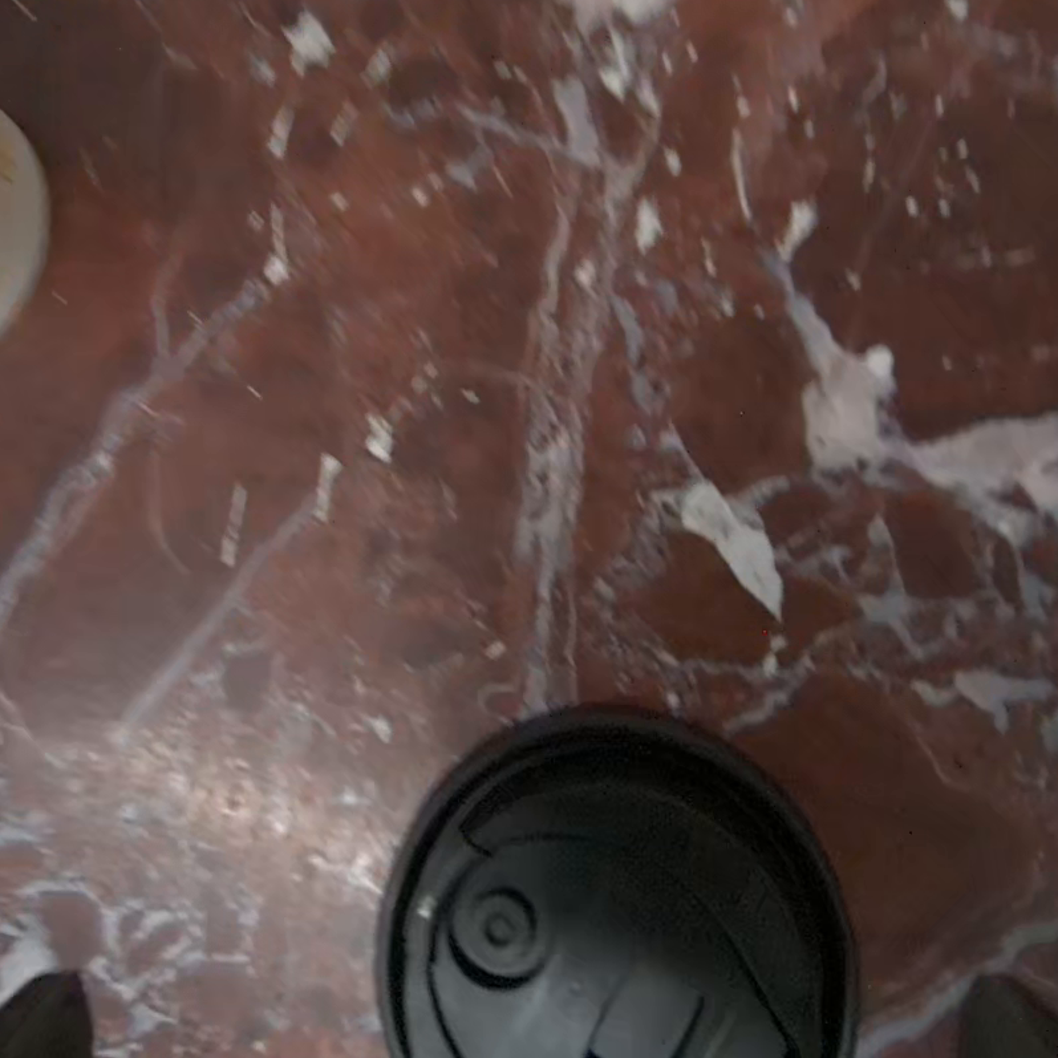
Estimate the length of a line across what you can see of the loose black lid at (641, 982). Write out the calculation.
Real size ≈ 8.7 cm
Edge pixels: (379, 917), (855, 1036)
Size in the image = sqrt((855 - 379)^2 + (1036 - 917)^2) = 491 px
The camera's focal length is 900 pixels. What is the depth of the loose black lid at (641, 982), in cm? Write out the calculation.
Depth = focal length * real size / size in the image = 900 * 8.7 / 491 = 15.9 cm
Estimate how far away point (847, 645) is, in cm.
17.0
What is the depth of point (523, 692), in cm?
17.9
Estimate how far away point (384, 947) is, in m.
0.17
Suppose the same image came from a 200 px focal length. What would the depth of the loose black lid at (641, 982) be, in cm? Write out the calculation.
Depth = focal length * real size / size in the image = 200 * 8.7 / 491 = 3.5 cm
